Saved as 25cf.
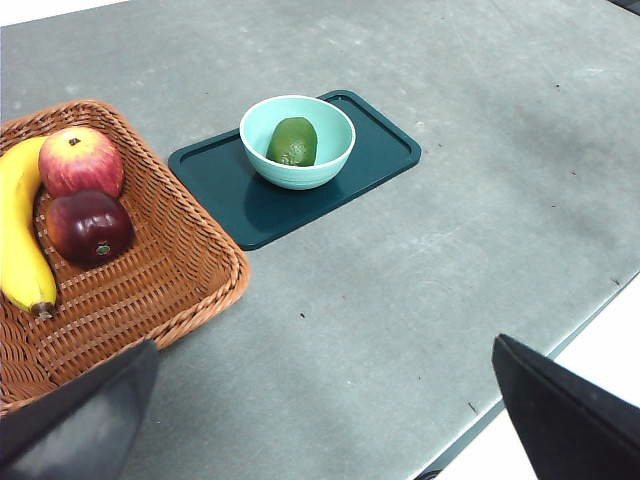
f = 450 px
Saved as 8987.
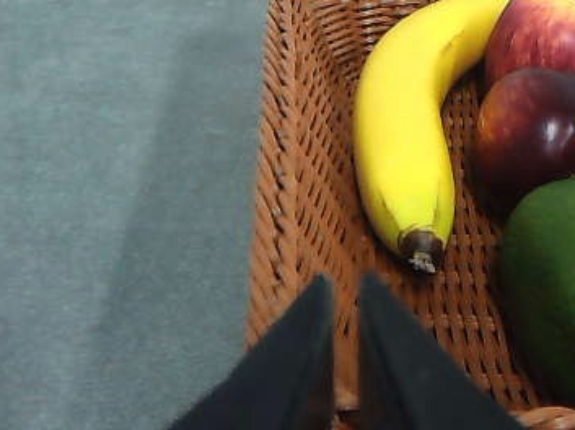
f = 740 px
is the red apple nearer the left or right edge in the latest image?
right
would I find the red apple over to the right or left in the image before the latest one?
left
